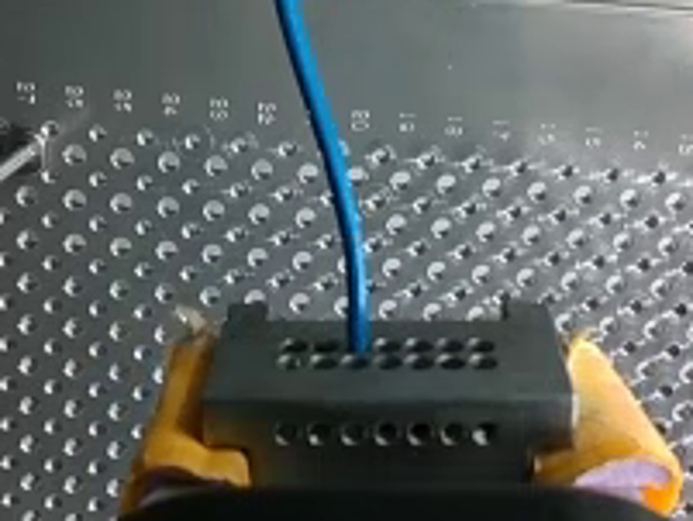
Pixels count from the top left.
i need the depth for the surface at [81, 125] 44.0 cm.
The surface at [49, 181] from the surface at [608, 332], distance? 25.6 cm.
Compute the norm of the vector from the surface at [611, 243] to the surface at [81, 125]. 23.4 cm.
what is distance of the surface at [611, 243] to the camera 45.4 cm.
